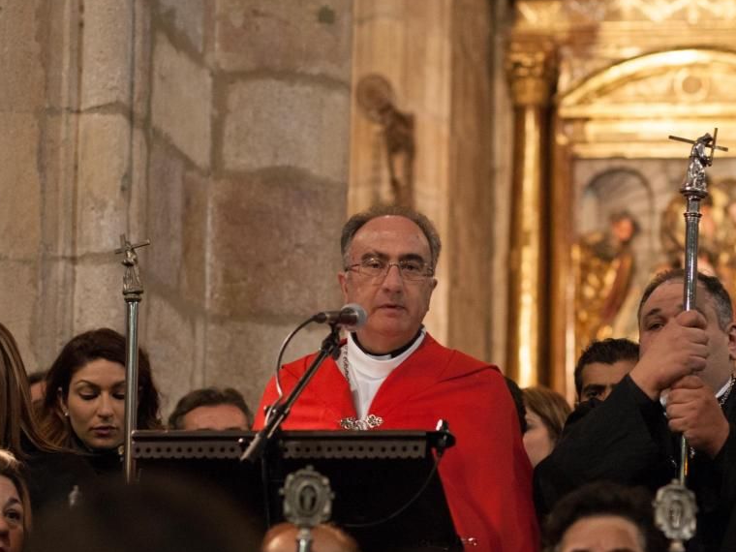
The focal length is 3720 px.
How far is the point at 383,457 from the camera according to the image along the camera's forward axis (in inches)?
373

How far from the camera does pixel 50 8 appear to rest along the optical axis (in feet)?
48.8

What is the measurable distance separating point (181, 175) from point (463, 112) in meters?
8.69

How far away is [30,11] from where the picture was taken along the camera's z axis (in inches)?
582

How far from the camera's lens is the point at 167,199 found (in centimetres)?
1558

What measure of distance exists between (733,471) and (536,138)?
49.5ft

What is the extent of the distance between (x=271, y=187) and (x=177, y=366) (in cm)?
119

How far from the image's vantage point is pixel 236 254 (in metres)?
16.4

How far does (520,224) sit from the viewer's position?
25410mm

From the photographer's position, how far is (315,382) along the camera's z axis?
12222 millimetres

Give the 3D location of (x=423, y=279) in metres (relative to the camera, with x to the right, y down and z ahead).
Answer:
(0.18, 0.01, 11.95)

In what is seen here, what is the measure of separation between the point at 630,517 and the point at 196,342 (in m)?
6.99

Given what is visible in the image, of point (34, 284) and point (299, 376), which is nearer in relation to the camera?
point (299, 376)

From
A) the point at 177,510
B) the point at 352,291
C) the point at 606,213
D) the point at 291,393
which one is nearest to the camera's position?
the point at 177,510

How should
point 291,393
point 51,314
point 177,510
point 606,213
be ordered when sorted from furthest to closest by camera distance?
1. point 606,213
2. point 51,314
3. point 291,393
4. point 177,510

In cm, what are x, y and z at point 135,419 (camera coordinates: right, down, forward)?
(-72, 44, 1144)

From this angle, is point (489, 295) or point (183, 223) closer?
point (183, 223)

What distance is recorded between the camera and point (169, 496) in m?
5.76

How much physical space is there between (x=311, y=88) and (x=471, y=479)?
216 inches

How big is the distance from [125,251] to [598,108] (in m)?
13.6

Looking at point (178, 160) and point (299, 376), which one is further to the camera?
point (178, 160)

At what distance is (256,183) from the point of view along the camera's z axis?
16508mm

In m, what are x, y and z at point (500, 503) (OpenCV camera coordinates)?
(0.40, 0.69, 11.39)
